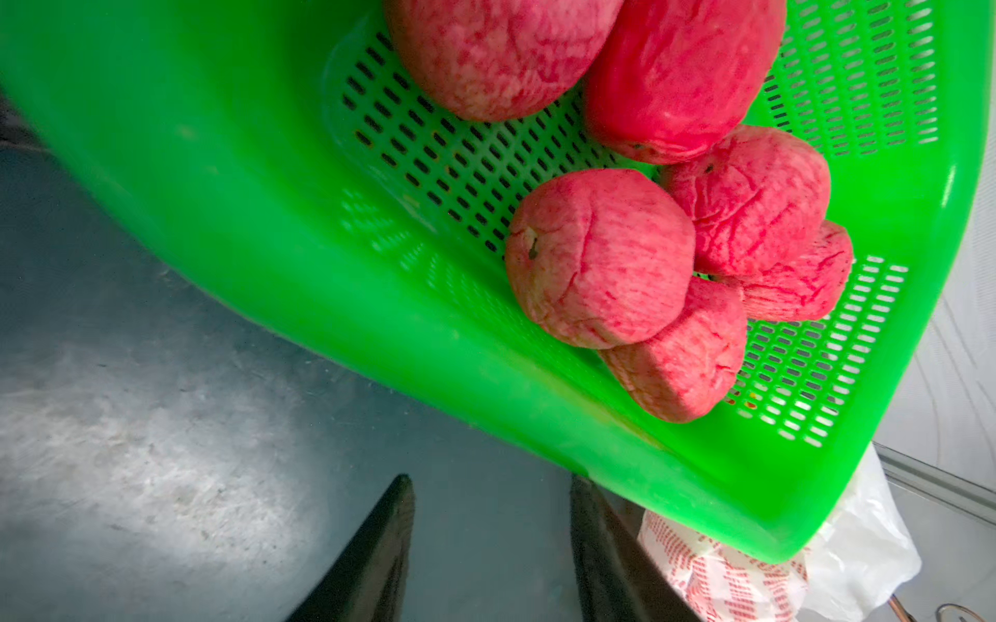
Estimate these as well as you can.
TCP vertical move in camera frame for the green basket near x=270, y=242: up
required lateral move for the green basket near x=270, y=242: left
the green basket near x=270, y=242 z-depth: 2.1 in
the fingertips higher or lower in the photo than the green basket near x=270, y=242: lower
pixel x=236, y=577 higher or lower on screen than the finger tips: lower
